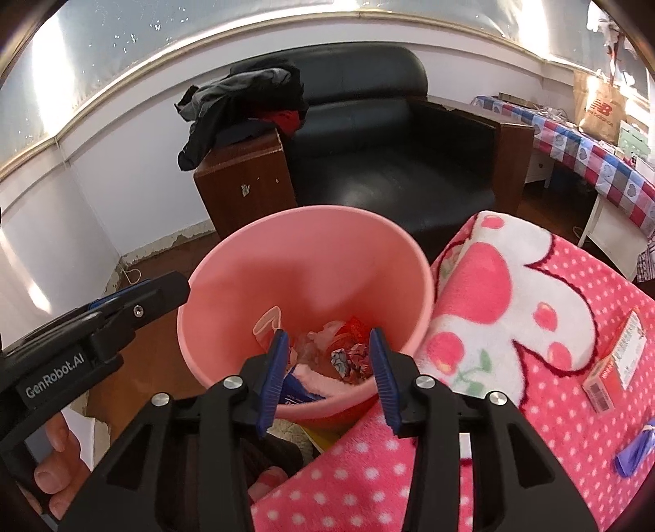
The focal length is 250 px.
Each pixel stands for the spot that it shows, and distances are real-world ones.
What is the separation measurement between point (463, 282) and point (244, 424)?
0.689ft

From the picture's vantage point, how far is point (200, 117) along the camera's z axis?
1.742 feet

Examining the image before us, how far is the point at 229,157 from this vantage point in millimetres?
431

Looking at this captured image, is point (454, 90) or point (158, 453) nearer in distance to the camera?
point (158, 453)

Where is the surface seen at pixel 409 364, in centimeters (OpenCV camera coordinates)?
(3.1, 3.6, 8.8)

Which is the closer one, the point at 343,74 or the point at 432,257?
the point at 432,257

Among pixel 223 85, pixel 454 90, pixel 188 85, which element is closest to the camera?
pixel 223 85

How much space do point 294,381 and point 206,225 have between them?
124.0 cm

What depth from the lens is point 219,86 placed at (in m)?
0.485

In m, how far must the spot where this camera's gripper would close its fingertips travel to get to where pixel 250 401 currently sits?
0.064

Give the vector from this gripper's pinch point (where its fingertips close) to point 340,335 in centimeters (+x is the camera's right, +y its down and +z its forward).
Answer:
(1.5, 5.7, 22.1)

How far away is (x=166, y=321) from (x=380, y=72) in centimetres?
135.0

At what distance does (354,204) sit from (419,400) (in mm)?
600

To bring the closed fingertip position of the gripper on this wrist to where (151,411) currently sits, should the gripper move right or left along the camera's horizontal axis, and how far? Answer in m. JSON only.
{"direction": "left", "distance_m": 0.057}

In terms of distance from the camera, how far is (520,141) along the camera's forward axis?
19.32 inches

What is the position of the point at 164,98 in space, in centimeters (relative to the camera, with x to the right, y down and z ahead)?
(-74.5, -77.8, 75.6)

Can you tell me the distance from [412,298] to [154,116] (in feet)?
4.242

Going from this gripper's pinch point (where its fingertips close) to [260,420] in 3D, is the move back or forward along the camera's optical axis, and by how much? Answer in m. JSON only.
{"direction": "back", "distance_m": 0.065}

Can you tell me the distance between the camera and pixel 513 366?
5.88 inches

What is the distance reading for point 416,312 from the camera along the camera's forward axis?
18.2 centimetres

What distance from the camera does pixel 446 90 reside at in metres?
1.051

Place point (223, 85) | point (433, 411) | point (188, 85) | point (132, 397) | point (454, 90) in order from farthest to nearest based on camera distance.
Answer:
1. point (454, 90)
2. point (188, 85)
3. point (132, 397)
4. point (223, 85)
5. point (433, 411)

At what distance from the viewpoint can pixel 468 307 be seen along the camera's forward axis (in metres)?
0.186

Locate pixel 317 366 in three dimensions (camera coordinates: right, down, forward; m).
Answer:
(-0.017, 0.140, 0.349)

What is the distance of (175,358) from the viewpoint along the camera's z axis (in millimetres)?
757

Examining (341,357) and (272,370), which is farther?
(341,357)

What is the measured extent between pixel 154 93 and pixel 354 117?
0.899 meters
